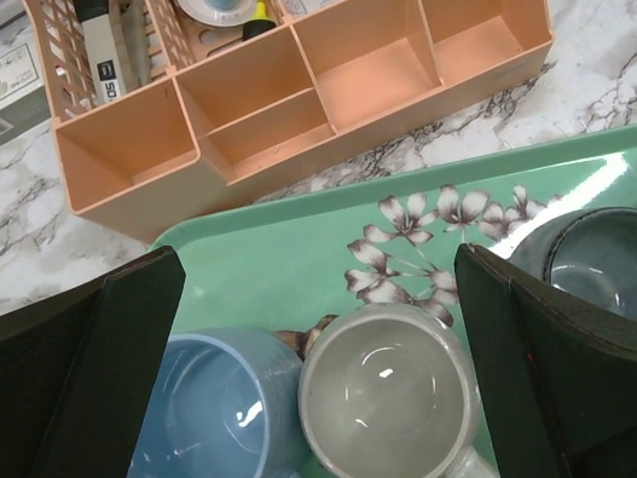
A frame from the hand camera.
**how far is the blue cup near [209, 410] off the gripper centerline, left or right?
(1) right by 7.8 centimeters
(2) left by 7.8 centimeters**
2

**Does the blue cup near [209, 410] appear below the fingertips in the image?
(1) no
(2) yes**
2

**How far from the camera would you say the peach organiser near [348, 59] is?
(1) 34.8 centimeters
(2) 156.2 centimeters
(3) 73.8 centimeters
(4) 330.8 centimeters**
1

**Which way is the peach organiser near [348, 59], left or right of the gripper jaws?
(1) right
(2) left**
1

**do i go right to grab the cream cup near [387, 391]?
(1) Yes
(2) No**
1

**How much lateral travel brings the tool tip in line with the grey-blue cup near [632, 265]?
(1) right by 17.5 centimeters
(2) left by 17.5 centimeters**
1

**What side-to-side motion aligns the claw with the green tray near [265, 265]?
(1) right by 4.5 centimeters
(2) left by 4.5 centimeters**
2

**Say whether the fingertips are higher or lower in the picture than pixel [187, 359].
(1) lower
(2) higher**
2

